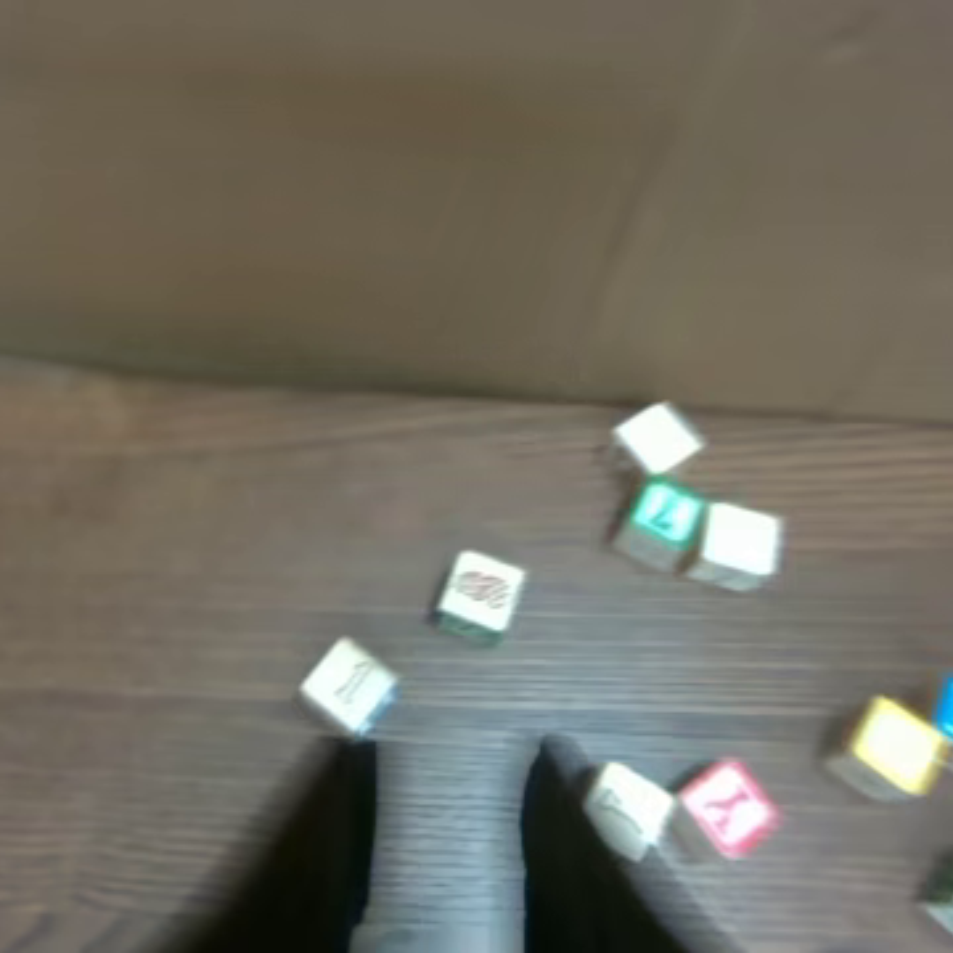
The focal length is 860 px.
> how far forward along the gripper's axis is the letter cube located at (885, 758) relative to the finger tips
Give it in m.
0.201 meters
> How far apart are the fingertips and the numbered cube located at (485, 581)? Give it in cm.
29.3 centimeters
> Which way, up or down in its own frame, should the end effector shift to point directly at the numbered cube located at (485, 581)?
down
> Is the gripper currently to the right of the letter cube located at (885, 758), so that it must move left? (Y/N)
N
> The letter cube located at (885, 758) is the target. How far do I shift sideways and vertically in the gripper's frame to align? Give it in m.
right 0.196 meters, then down 0.192 meters
